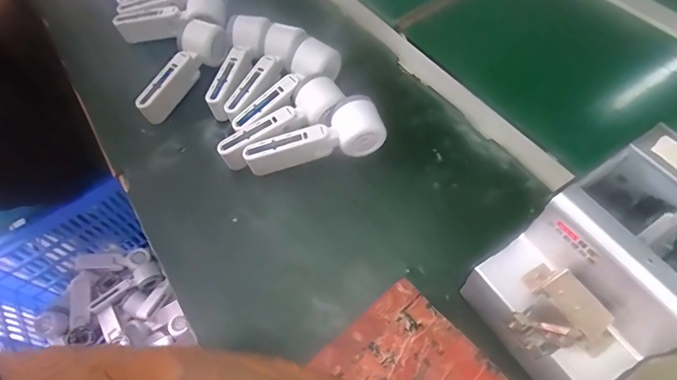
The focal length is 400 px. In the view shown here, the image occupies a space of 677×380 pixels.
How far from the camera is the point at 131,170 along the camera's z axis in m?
0.494

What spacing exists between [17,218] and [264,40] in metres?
0.678

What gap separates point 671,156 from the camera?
29.9 centimetres

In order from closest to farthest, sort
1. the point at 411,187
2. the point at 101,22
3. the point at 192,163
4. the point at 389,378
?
the point at 389,378
the point at 411,187
the point at 192,163
the point at 101,22

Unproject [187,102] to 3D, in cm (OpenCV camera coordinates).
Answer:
(-20.5, -11.9, 54.3)

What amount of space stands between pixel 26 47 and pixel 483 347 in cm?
57.0

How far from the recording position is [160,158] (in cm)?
49.5

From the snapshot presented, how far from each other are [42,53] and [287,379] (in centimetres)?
46.0

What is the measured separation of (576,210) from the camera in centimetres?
28.9

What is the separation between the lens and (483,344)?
0.380 metres

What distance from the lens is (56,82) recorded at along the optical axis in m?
0.545

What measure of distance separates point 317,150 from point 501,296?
25.0cm

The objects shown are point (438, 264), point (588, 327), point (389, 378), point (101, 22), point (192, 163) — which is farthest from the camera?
point (101, 22)

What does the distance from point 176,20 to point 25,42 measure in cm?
17.9

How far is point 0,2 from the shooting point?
32.1cm

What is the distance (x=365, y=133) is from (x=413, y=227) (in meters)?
0.119

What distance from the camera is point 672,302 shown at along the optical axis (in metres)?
0.254

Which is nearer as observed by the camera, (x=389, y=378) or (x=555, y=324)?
(x=555, y=324)

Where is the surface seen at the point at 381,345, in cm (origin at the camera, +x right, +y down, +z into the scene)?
(3.8, 13.5, 34.8)

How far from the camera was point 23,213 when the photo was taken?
2.657ft

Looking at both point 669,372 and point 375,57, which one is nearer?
point 669,372

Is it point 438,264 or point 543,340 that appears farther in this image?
point 438,264

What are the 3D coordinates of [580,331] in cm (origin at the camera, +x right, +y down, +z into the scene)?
(17.6, 10.3, 29.1)
